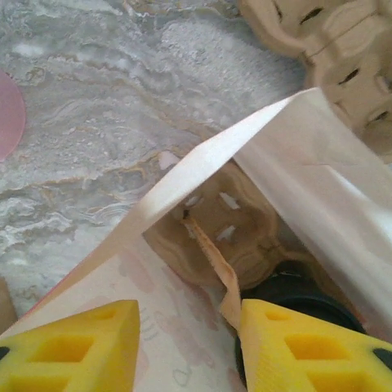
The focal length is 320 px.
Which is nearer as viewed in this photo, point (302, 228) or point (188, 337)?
point (188, 337)

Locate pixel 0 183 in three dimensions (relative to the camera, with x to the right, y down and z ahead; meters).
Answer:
(-0.211, -0.014, 0.335)

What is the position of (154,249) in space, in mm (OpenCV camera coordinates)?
(-38, 48, 285)

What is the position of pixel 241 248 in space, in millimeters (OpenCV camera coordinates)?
(42, 49, 301)

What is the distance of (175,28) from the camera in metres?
0.309

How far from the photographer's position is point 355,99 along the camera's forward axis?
290mm

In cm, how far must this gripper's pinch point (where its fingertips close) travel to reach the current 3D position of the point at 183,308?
16.6

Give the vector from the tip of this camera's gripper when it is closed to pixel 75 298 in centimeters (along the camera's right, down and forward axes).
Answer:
(-5.3, 1.2, 5.1)

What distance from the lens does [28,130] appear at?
32.7 centimetres

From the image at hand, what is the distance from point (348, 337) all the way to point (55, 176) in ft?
1.063

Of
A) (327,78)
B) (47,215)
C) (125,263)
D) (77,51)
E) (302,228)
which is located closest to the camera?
(125,263)

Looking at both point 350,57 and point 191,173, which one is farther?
point 350,57

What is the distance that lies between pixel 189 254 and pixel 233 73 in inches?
7.08

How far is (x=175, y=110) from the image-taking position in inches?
12.57

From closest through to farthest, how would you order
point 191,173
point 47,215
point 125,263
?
1. point 191,173
2. point 125,263
3. point 47,215

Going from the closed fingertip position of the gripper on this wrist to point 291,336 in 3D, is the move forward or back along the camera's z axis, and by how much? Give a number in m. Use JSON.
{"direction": "back", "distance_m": 0.023}

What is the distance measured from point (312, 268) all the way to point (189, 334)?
0.133 meters

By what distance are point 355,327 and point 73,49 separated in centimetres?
33.9

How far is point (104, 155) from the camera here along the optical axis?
32.8 cm

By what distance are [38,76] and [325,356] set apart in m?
0.350

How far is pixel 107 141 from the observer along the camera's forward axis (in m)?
0.325

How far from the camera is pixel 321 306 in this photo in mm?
208

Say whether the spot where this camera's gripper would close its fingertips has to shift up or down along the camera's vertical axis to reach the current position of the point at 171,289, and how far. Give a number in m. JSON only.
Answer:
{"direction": "down", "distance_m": 0.040}

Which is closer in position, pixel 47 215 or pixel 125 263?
pixel 125 263

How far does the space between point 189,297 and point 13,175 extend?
22.6 cm

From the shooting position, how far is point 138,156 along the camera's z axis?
327 mm

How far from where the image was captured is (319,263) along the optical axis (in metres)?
0.287
